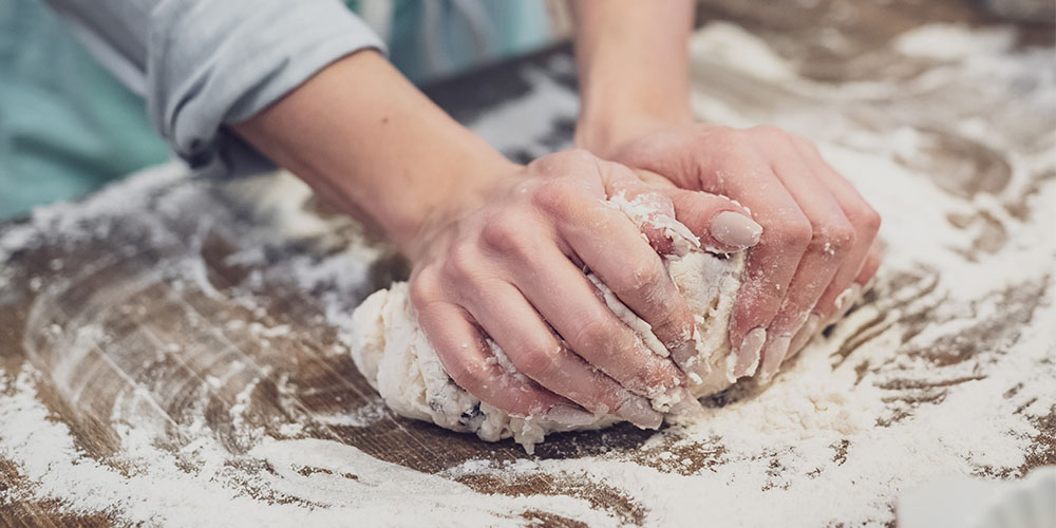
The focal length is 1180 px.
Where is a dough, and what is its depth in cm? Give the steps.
Pixel: (466, 413)
Edges: (371, 381), (732, 299)
Size in the image = √((732 − 371)² + (381 − 299)²) = 370 px
Actual size ≈ 21.0 cm
Depth = focal length × actual size ÷ size in the image = 1180 × 21.0 ÷ 370 = 67.0 cm
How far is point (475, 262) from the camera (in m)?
0.654
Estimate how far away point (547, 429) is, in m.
0.670
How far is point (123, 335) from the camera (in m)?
0.773
